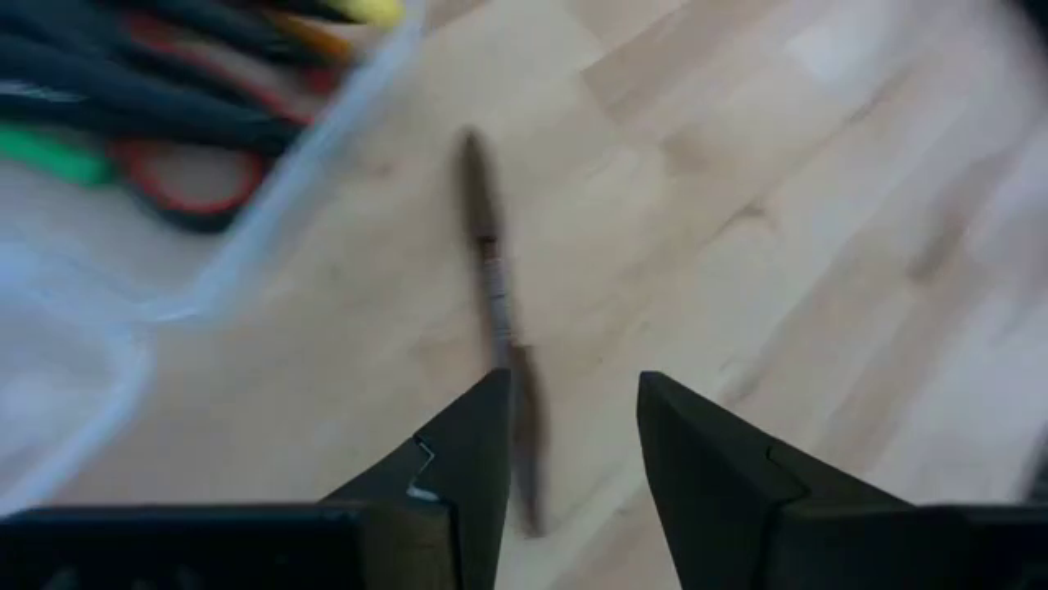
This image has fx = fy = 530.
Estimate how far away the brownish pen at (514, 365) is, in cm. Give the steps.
Physical size: about 13.6 cm
Endpoints: (470, 130), (541, 506)
Apparent size = sqrt((541 - 470)^2 + (506 - 130)^2) = 383 px
Distance from the camera = focal length * physical size / apparent size = 530 * 13.6 / 383 = 18.8 cm
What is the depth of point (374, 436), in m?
0.165
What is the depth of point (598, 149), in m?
0.214
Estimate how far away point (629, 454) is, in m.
0.191
